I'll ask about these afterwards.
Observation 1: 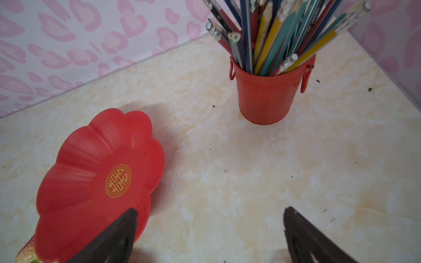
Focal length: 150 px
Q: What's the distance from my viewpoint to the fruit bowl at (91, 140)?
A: Roughly 12 in.
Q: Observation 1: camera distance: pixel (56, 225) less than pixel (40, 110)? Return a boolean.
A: True
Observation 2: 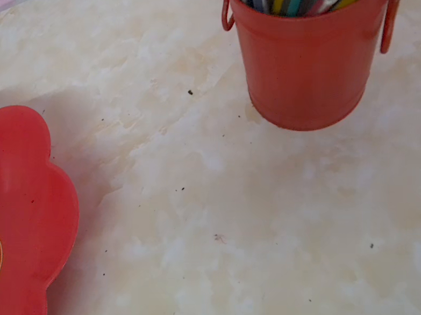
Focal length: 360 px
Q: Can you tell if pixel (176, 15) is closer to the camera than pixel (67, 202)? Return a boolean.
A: False
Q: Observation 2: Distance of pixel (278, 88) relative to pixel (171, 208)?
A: The distance is about 5 in.
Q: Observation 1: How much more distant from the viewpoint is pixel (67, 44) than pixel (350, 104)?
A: 6 in.
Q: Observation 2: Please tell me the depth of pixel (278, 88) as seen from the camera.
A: 10 in, roughly.
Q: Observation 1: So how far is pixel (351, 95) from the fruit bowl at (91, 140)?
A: Somewhere around 19 in.
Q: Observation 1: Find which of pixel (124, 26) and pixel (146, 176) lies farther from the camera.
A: Farther: pixel (124, 26)
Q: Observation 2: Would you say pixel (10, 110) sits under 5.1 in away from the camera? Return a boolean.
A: False
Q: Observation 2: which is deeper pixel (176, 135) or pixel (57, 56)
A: Pixel (57, 56) is the more distant one.
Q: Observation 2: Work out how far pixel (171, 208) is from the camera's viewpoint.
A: Depth: 11 in.
